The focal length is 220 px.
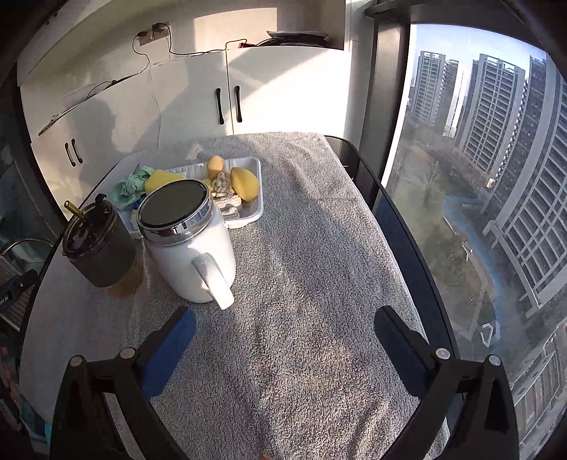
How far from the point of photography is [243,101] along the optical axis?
0.579m

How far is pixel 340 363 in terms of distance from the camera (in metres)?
0.193

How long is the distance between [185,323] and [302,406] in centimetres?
14.8

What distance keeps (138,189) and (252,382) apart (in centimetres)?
35.1

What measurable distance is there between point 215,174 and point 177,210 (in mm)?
224

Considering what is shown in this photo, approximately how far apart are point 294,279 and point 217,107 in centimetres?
63.2

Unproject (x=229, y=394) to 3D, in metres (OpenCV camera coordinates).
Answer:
(-0.053, 0.145, 0.172)

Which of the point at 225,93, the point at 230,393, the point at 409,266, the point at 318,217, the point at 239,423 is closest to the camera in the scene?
the point at 239,423

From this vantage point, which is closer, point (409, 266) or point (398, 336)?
point (398, 336)

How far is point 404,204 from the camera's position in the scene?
830 mm

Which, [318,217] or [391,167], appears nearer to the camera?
[318,217]

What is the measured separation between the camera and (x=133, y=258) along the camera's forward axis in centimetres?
23.0

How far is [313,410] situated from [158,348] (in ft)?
0.545

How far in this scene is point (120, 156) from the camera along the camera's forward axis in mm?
641

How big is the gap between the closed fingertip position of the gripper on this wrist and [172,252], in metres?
0.111

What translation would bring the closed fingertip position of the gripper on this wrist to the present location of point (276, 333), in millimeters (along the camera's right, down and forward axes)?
(-9, 56, 87)

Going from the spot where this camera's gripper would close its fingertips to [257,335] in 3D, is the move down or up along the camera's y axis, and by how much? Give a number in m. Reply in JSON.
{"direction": "down", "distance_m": 0.058}

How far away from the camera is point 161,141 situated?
64.0 cm

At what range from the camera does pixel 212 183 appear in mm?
352

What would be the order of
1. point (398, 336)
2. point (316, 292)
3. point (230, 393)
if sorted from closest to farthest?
point (398, 336), point (230, 393), point (316, 292)

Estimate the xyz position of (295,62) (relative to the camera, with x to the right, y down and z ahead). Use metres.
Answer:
(0.035, -0.562, 0.487)

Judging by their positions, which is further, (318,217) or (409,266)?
(318,217)

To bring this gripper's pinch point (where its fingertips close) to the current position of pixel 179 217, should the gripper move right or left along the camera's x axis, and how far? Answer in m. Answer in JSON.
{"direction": "left", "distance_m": 0.085}

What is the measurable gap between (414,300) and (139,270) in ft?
1.212

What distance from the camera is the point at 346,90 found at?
563mm

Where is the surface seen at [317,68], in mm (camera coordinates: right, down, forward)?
(105, -554, 504)

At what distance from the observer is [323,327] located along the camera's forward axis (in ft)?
0.721
